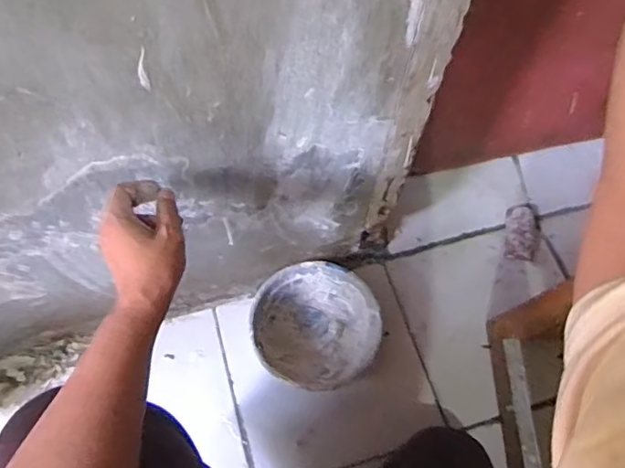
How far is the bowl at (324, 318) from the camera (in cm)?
84.5
